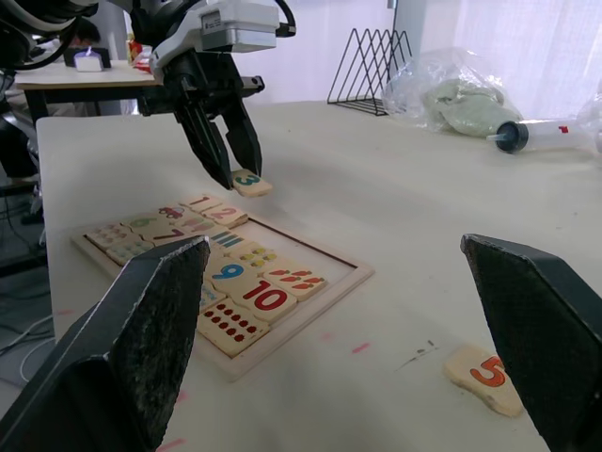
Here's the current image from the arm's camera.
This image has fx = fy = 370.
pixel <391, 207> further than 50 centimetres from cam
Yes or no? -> No
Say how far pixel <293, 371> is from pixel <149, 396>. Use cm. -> 13
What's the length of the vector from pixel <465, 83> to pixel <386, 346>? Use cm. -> 59
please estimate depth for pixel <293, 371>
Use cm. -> 18
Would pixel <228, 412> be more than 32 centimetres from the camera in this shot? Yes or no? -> No
